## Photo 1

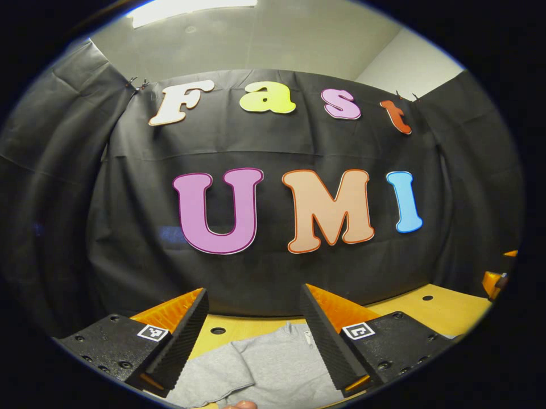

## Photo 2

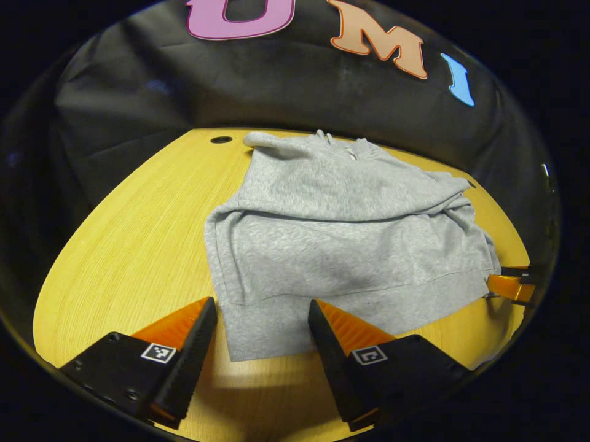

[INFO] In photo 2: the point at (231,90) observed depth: 15.9 inches
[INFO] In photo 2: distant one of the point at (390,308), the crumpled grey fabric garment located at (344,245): the crumpled grey fabric garment located at (344,245)
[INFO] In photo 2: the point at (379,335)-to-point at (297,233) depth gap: 4.3 inches
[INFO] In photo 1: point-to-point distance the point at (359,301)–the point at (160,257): 30.8 inches
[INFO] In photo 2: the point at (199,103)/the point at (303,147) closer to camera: the point at (303,147)
